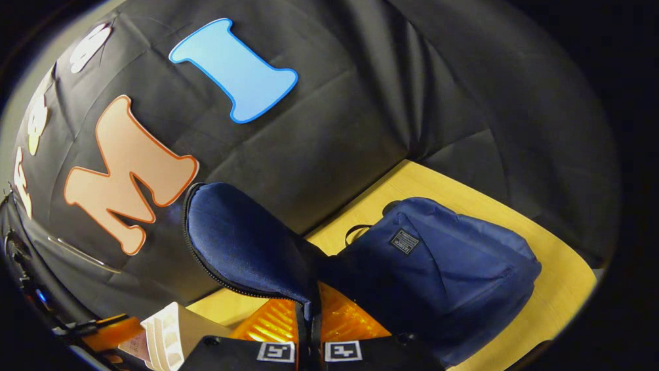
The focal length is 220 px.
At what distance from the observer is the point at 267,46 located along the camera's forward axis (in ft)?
1.009

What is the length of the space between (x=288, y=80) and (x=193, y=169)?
262 millimetres

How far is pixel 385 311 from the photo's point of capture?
0.199 m

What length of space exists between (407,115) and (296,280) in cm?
45.8

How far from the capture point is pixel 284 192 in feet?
1.390

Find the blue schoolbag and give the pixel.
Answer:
(445, 274)

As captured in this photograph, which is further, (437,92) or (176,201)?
(437,92)

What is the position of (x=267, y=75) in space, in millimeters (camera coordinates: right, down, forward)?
(-109, -232, 327)

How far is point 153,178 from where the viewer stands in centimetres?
31.2

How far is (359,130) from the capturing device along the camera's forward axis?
42.3 cm

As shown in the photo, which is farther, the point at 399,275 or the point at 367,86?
the point at 367,86

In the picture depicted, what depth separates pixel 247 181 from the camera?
38.6cm

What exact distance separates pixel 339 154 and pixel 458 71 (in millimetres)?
387

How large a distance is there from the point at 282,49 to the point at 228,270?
0.415m

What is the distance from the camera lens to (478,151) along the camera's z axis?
0.470 meters

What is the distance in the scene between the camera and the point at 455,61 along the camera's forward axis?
0.347 meters

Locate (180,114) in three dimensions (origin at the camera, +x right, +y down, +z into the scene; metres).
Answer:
(-0.273, -0.156, 0.298)

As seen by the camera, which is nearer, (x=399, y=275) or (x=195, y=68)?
(x=399, y=275)
